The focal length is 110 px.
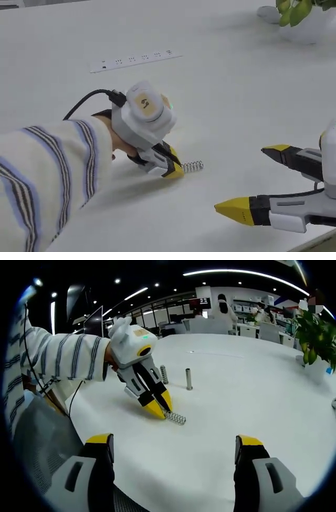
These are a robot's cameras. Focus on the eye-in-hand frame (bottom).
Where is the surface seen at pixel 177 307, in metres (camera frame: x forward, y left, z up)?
(4.466, -0.234, 4.009)

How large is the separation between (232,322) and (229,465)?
8.311 feet

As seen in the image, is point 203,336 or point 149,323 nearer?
point 203,336

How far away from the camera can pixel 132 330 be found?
0.151 m

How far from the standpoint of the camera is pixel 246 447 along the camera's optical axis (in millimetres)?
69

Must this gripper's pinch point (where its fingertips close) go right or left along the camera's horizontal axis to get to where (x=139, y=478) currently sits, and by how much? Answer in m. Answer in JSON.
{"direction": "left", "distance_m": 0.055}

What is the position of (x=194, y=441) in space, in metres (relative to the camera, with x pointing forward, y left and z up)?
(0.173, -0.038, -0.091)

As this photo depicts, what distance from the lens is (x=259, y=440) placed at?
13.7 centimetres

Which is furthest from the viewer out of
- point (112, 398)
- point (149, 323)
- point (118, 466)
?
point (149, 323)

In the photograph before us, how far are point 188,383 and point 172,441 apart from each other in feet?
0.504

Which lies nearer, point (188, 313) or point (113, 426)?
point (113, 426)

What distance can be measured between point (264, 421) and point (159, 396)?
0.757ft

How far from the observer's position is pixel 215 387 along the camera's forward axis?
0.923ft

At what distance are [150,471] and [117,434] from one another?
4.45 inches

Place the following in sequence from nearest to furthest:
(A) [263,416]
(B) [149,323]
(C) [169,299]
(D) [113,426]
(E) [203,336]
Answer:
(A) [263,416]
(D) [113,426]
(E) [203,336]
(C) [169,299]
(B) [149,323]

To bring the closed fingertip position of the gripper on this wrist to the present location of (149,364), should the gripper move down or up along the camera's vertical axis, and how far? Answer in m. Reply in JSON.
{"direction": "up", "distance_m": 0.111}

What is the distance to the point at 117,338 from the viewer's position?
0.140 metres

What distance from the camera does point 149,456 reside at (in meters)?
0.161

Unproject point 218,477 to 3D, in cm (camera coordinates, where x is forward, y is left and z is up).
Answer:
(11.2, -6.7, -12.8)

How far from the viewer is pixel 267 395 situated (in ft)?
0.704

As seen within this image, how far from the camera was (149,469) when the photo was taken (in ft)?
0.461

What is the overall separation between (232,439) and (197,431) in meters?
0.067

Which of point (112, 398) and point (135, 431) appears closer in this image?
point (135, 431)

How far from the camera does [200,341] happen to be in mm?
707

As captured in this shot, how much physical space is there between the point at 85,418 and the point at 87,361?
0.191 m

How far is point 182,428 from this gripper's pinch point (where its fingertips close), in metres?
0.076

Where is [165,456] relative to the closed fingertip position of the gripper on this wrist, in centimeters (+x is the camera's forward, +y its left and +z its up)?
(3.2, 1.5, -5.0)
